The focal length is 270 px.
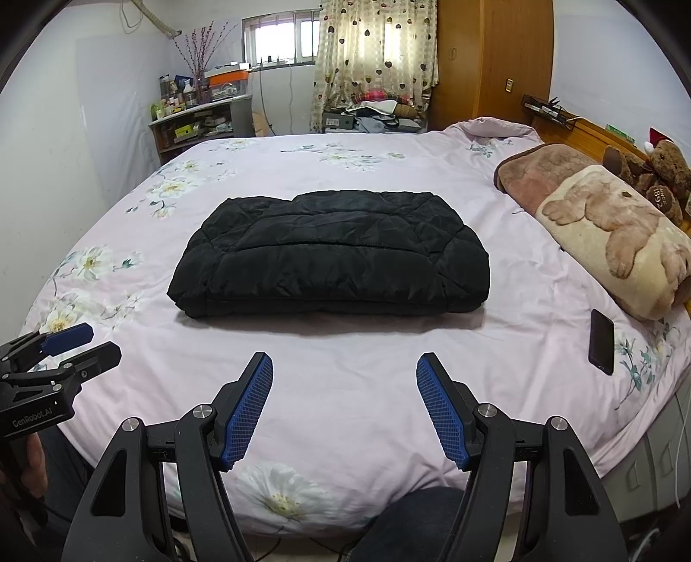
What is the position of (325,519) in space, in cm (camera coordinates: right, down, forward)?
(-1.9, 24.1, 20.3)

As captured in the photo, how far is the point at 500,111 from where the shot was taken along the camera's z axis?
3.439 ft

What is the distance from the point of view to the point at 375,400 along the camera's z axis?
291 mm

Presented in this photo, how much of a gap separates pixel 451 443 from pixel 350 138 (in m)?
1.256

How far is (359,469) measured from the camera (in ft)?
0.764

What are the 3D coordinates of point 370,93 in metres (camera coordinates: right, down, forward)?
(0.187, -1.383, 1.488)

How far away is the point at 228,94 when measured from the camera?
1.427 m

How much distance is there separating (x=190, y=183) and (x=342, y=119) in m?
1.273

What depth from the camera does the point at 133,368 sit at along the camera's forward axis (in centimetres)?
29.4

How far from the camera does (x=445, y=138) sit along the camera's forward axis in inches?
43.98

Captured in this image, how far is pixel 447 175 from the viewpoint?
0.779 m

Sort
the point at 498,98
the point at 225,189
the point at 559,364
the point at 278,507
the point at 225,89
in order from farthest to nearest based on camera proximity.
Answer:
1. the point at 225,89
2. the point at 498,98
3. the point at 225,189
4. the point at 559,364
5. the point at 278,507

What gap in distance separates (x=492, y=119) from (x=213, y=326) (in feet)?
4.362

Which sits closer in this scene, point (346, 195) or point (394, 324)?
point (394, 324)

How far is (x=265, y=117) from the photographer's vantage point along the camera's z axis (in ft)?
5.672

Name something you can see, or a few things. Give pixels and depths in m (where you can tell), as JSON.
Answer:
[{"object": "folded jacket", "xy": [333, 259], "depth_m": 0.337}, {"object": "bear-print blanket roll", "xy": [618, 233]}, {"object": "dark phone", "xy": [601, 342]}, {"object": "teddy bear", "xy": [661, 173]}]

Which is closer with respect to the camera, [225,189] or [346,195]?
[346,195]

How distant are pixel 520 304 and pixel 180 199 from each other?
2.904ft
